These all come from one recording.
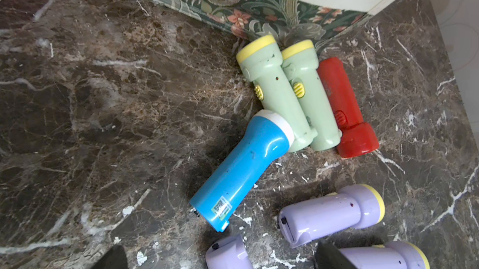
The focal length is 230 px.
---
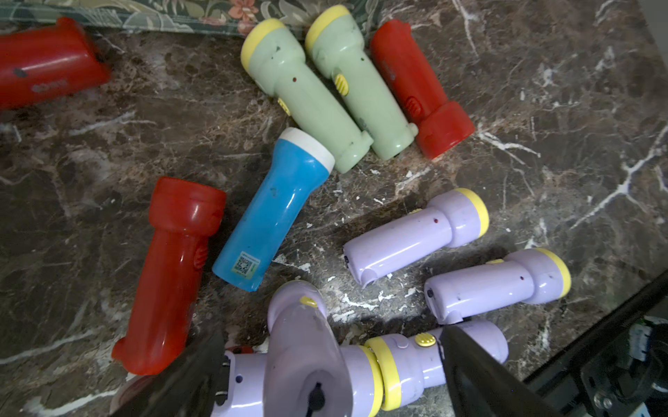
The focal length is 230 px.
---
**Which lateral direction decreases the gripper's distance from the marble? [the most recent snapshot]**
Right.

